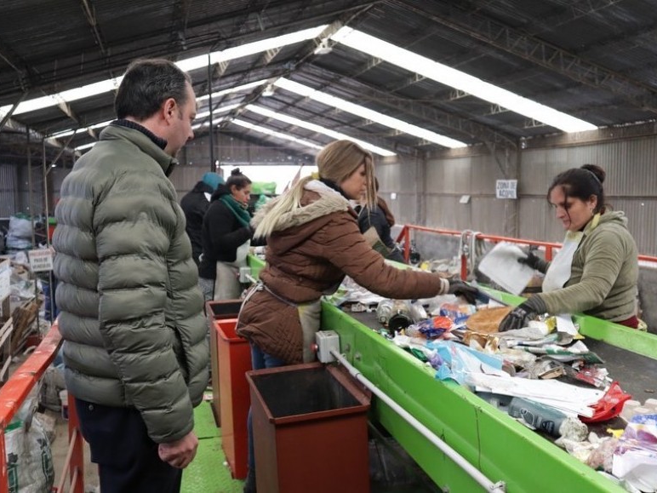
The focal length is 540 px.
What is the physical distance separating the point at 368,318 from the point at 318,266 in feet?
1.54

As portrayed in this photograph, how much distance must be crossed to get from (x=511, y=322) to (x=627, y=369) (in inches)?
17.1

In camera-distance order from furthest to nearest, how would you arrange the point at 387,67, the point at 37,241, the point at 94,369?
the point at 37,241
the point at 387,67
the point at 94,369

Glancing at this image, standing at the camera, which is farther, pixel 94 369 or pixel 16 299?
pixel 16 299

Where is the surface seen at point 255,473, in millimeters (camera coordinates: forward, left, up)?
(2304, 311, -971)

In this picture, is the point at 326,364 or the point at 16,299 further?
the point at 16,299

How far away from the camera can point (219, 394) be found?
11.1 ft

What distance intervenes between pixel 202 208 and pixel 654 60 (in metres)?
7.03

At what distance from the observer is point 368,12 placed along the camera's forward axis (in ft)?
29.0

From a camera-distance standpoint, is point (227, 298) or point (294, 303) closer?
point (294, 303)

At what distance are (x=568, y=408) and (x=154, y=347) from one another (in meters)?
1.06

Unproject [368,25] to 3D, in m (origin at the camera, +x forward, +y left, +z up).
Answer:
(9.29, -0.68, 3.80)

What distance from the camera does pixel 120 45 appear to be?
21.4 feet

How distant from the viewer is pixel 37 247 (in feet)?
37.9

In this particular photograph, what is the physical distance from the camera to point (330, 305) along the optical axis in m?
2.58

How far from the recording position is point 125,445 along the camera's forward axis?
4.83 ft

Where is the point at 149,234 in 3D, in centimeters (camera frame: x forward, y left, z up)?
(132, 44, 3)

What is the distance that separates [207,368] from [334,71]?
11855 mm

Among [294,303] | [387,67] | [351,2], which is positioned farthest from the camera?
[387,67]

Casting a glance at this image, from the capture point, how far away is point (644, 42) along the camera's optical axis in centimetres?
724

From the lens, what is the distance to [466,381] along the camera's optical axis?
1.53 metres

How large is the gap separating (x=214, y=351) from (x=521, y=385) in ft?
7.58

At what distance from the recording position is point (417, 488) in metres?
2.28
